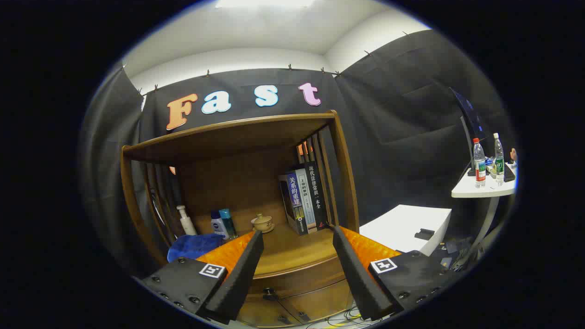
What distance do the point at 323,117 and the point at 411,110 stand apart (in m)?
1.318

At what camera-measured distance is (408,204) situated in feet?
3.577

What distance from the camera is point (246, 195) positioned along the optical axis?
0.638 meters

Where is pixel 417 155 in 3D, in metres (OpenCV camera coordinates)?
(1.126, -0.109, 1.030)

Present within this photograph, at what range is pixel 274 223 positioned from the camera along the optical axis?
659 millimetres

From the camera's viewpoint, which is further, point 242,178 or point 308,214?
point 242,178

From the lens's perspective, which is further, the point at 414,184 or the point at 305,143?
the point at 414,184

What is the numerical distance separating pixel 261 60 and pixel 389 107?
5.739 ft

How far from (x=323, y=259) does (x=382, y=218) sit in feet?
2.230

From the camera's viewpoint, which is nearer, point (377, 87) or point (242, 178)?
point (242, 178)

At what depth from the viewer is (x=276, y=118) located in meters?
0.356

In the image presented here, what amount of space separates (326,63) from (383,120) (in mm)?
1611

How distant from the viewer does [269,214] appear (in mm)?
659

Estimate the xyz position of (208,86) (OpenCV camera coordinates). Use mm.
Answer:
(-852, -912, 1164)

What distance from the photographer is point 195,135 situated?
31.4 cm

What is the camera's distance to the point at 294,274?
29.9 centimetres

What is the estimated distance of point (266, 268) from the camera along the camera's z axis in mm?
312

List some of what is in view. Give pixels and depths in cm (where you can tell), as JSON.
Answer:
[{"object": "small dark knob", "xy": [269, 292]}, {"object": "wooden cabinet", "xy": [237, 182], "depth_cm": 63.3}]
